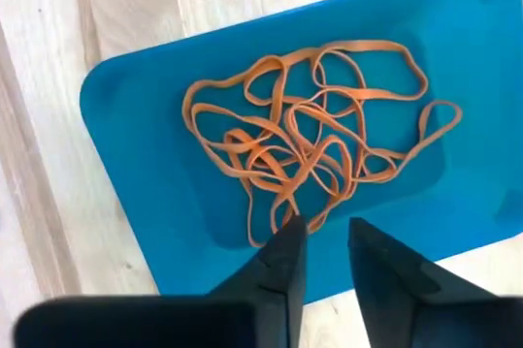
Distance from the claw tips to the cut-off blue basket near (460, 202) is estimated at 11.5 centimeters.
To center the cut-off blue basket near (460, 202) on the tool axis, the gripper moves 8.5 centimeters right and 2.5 centimeters down.
